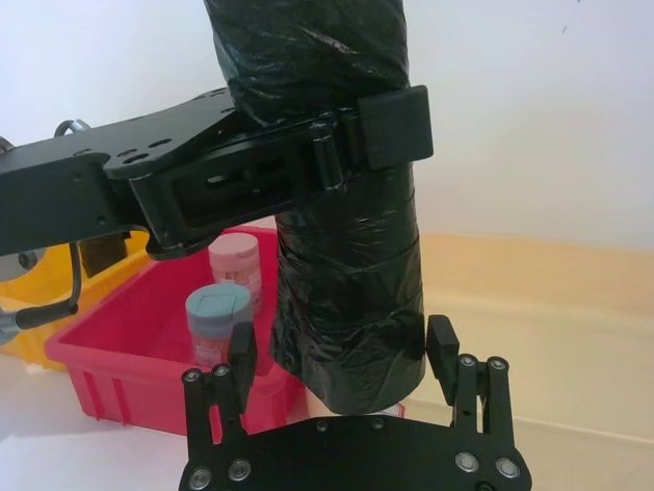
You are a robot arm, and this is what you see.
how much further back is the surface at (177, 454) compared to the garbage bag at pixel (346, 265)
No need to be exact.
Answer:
16 cm.
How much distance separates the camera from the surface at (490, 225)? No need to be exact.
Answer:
47 cm.
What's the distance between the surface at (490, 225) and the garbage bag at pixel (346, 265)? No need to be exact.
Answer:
39 cm.
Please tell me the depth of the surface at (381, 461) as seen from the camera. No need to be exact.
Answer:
9 cm.
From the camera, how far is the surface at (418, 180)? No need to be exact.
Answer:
48 cm.
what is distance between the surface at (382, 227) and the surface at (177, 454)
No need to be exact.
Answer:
25 cm.
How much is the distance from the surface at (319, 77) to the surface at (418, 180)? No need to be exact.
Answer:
38 cm.
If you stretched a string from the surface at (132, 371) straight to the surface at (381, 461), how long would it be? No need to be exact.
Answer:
22 cm.
